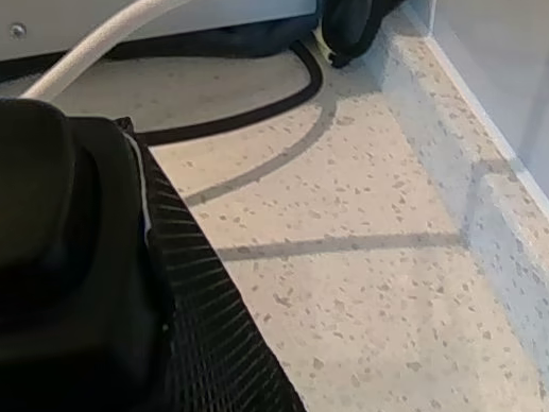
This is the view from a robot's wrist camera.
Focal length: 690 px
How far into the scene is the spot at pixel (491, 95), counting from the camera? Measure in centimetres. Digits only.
30.3

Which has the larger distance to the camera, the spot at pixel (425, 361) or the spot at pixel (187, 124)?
spot at pixel (187, 124)

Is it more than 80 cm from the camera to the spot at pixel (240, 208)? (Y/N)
N

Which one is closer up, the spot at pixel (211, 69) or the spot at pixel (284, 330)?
spot at pixel (284, 330)

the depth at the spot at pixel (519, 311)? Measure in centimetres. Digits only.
26.6

